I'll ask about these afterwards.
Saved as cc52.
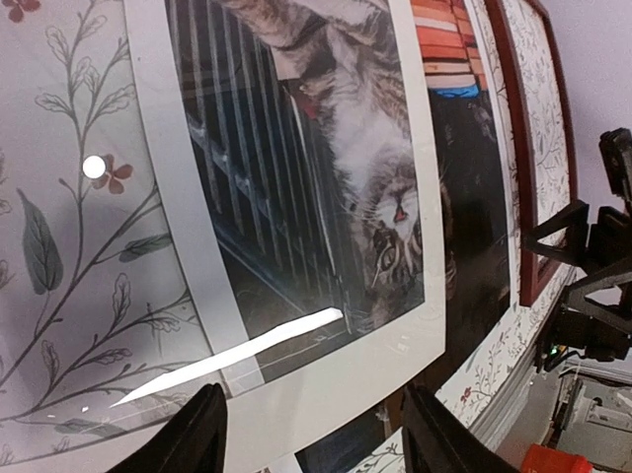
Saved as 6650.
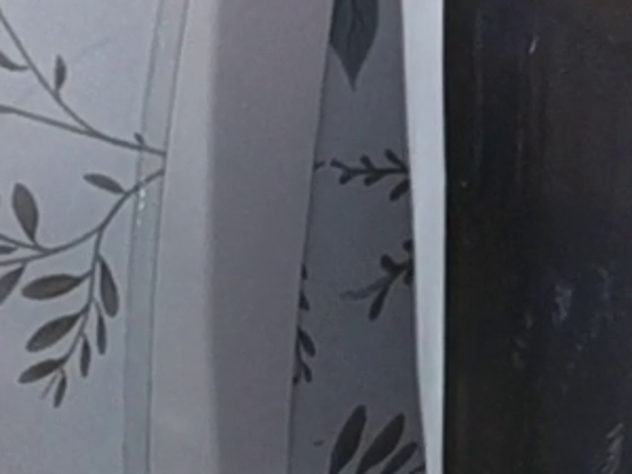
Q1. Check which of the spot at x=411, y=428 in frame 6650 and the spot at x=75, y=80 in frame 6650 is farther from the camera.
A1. The spot at x=411, y=428 in frame 6650.

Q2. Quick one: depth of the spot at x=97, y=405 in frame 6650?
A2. About 10.4 cm.

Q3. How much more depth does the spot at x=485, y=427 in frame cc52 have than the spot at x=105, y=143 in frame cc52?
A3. About 22.1 cm.

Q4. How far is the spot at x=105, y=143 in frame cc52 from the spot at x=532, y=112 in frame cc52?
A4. About 44.7 cm.

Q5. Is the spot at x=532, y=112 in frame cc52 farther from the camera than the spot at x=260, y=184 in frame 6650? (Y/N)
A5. Y.

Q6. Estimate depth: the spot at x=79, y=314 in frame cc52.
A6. About 9.4 cm.

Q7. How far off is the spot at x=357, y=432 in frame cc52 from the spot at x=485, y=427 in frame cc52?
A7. About 25.2 cm.

